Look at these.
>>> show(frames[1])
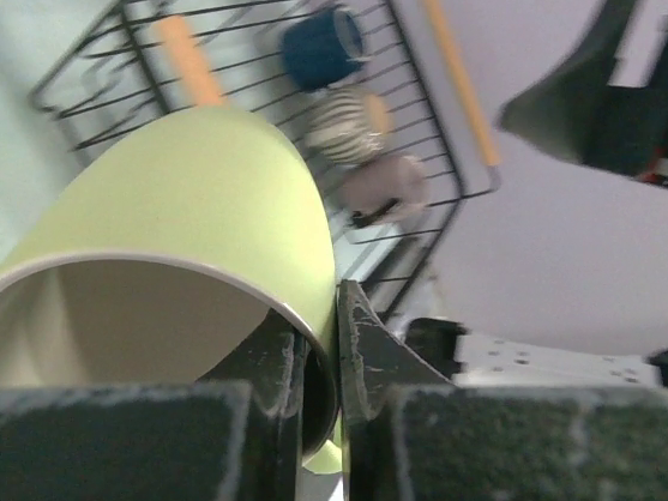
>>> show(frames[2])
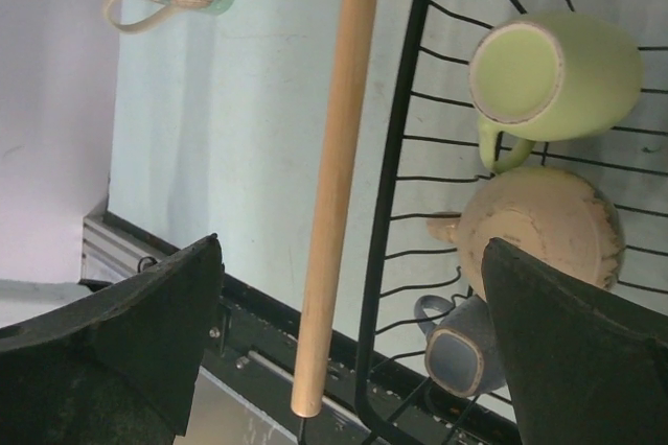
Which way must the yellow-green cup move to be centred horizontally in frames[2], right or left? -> left
